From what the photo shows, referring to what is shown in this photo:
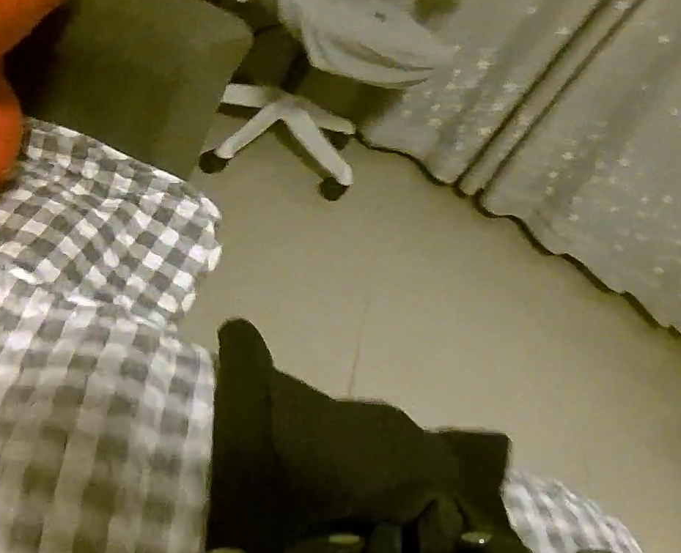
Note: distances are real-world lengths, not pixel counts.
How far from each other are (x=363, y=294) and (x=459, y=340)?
26.1 centimetres

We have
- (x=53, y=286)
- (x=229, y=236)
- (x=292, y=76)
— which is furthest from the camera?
(x=292, y=76)

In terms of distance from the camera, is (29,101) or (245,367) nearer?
(245,367)

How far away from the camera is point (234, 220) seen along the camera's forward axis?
118.6 cm

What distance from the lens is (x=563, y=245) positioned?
1841mm

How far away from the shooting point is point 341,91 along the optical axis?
1.646 m

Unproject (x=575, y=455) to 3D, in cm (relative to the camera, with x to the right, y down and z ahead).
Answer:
(55.9, 41.5, 117.0)

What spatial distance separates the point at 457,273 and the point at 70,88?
1186 mm

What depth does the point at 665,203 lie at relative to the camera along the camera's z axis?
168.3cm

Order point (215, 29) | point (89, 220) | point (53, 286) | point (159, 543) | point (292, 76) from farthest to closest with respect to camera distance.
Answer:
point (292, 76) > point (215, 29) > point (89, 220) > point (53, 286) > point (159, 543)

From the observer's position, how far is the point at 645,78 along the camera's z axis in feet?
4.841

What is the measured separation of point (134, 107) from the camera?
455 mm

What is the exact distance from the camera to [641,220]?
1737 mm

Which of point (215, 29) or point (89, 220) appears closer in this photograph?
point (89, 220)

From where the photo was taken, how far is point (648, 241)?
1.775m

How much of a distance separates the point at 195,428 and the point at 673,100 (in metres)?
1.767

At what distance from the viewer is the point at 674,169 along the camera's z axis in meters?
1.607

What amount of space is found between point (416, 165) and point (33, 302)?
63.36 inches

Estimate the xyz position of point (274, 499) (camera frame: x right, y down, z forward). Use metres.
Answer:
(-0.040, 0.128, 0.299)

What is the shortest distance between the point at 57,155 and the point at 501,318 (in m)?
1.203

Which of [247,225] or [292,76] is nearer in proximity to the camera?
[247,225]

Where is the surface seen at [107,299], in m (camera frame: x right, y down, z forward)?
(-0.187, 0.011, 0.415)

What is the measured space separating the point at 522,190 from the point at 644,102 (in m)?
0.521
